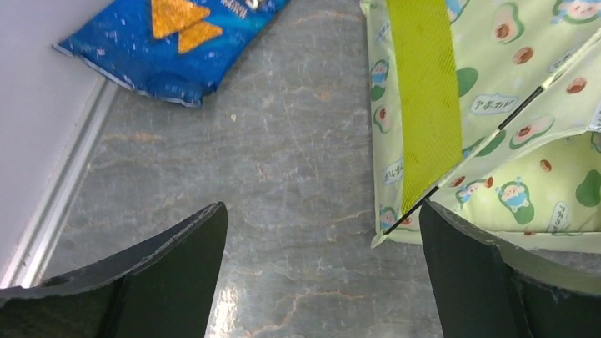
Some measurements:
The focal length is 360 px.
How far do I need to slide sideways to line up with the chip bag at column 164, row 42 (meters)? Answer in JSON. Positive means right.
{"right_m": -0.206}
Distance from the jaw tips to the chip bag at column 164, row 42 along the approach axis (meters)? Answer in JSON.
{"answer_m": 0.334}
